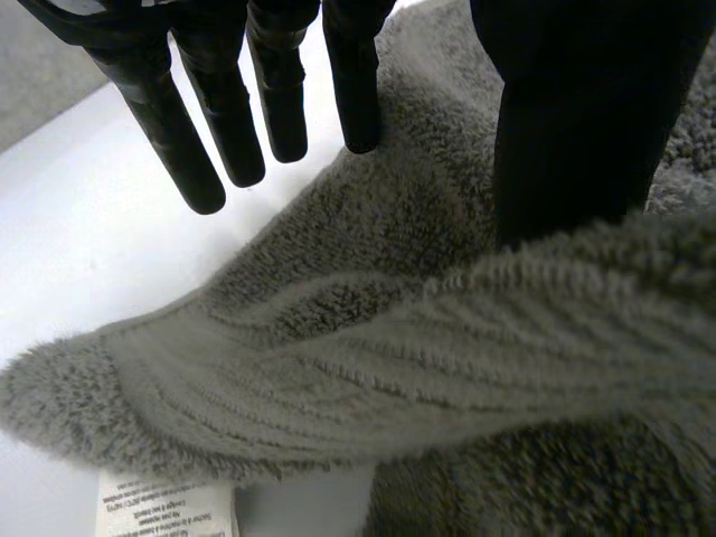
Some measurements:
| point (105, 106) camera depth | 458 mm |
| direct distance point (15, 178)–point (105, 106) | 113 mm |
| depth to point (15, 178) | 416 mm |
